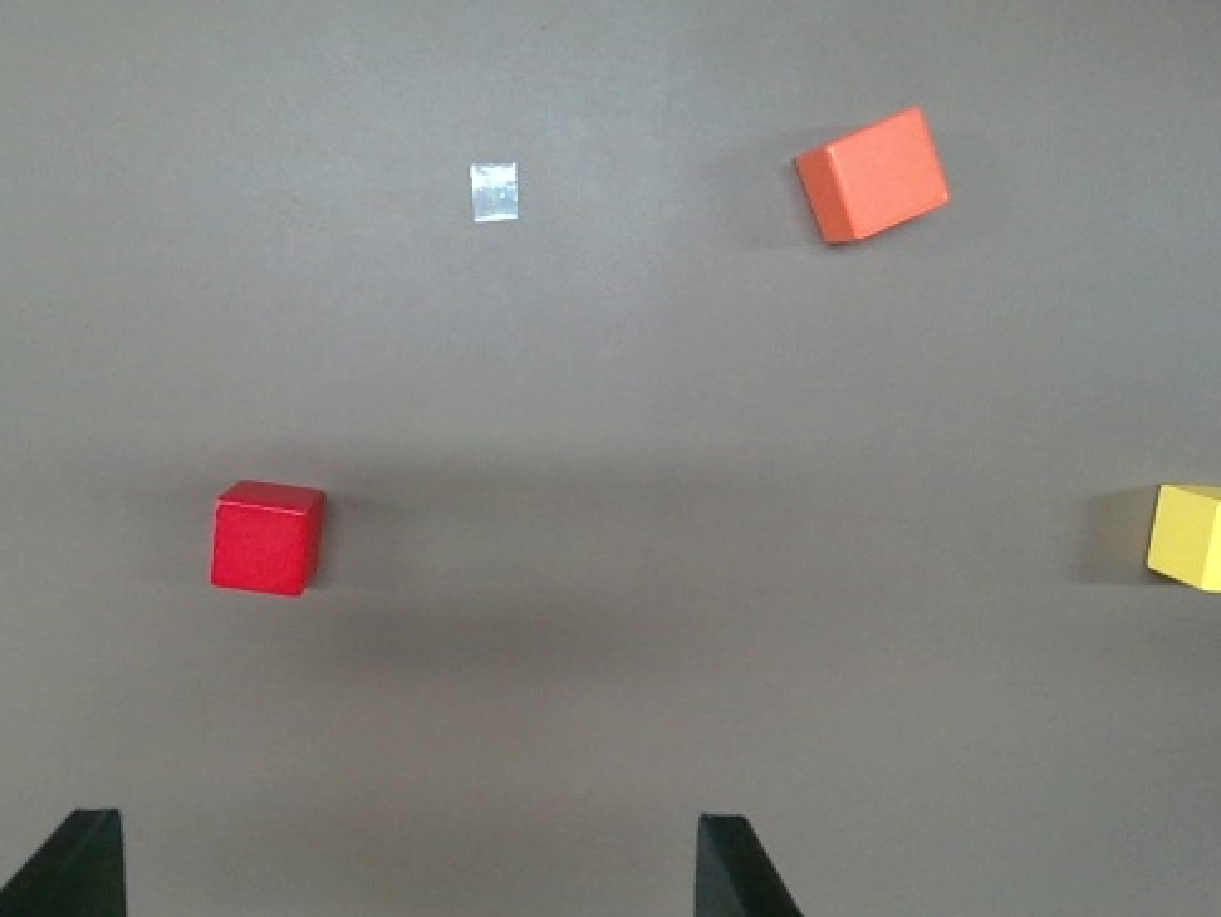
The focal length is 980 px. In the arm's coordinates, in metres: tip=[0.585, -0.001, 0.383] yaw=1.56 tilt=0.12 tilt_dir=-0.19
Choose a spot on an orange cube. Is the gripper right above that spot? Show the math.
Orange cube: pixel (873, 179)
Spot straight below the gripper: (471, 436)
Error right in the picture ≈ 0.200 m
Error up in the picture ≈ 0.133 m
Picture right, in the arm's axes = (cos(yaw), sin(yaw)) = (cos(1.56), sin(1.56)) = (0.011, 1.000)
Picture up, in the arm's axes = (-sin(yaw), cos(yaw)) = (-1.000, 0.011)
Move = error right × picture right + error up × picture up = 0.200 × (0.011, 1.000) + 0.133 × (-1.000, 0.011) = (-0.131, 0.201) m
Target = tip + move = (0.585, -0.001) + (-0.131, 0.201) = (0.454, 0.200) m
Length of the move = √((-0.131)² + 0.201²) = 0.240 m
Lined up (within 0.02 m)? 0.240 ≥ 0.02, so no
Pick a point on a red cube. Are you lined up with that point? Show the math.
Red cube: pixel (270, 526)
Spot straight below the gripper: (471, 436)
Error right in the picture ≈ -0.105 m
Error up in the picture ≈ -0.037 m
Picture right, in the arm's axes = (cos(yaw), sin(yaw)) = (cos(1.56), sin(1.56)) = (0.011, 1.000)
Picture up, in the arm's axes = (-sin(yaw), cos(yaw)) = (-1.000, 0.011)
Move = error right × picture right + error up × picture up = -0.105 × (0.011, 1.000) + (-0.037) × (-1.000, 0.011) = (0.036, -0.105) m
Target = tip + move = (0.585, -0.001) + (0.036, -0.105) = (0.621, -0.106) m
Length of the move = √(0.036² + (-0.105)²) = 0.111 m
Lined up (within 0.02 m)? 0.111 ≥ 0.02, so no
